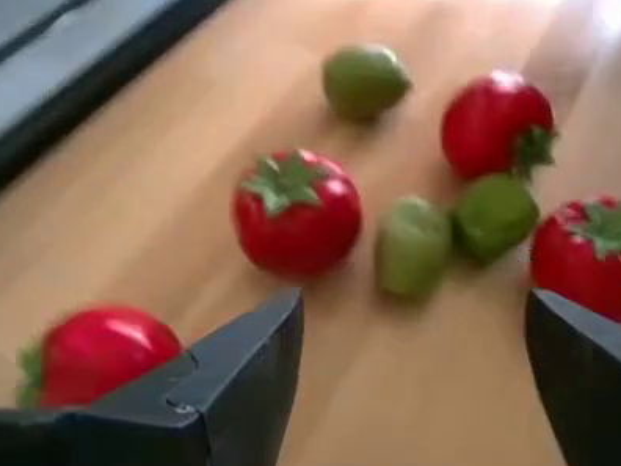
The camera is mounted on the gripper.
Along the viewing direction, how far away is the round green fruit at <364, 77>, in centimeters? 33.0 cm
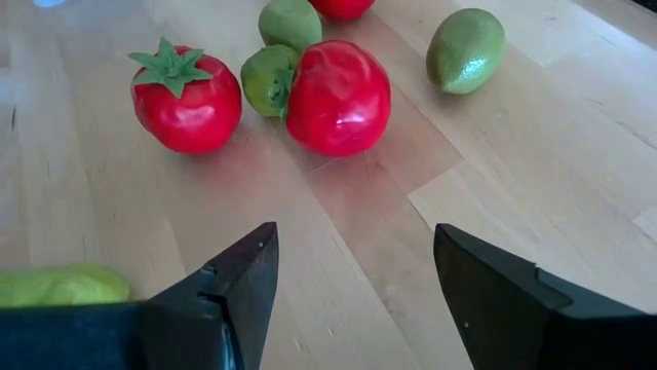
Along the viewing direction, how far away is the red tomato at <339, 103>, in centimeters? 18.4 cm
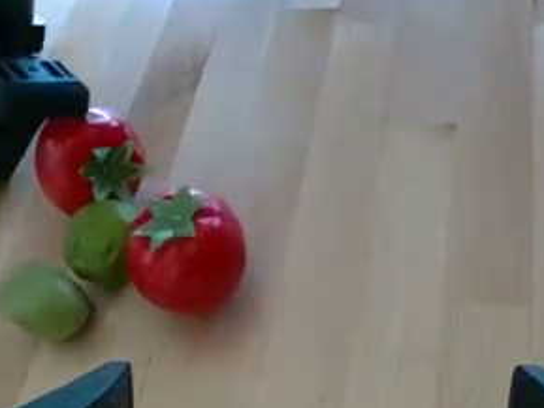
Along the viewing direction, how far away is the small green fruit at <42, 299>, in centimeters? 34.5 cm
